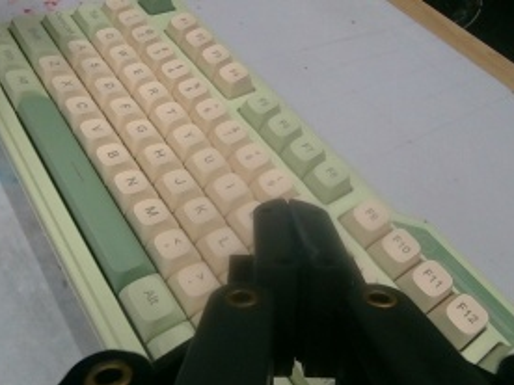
(1) Let me know whether the space bar exceeds 2.8 centimetres in width. Format: JSON
Solution: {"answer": false}
(2) Say the depth of the keyboard. In centimetres, please. Format: JSON
Solution: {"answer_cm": 20.1}
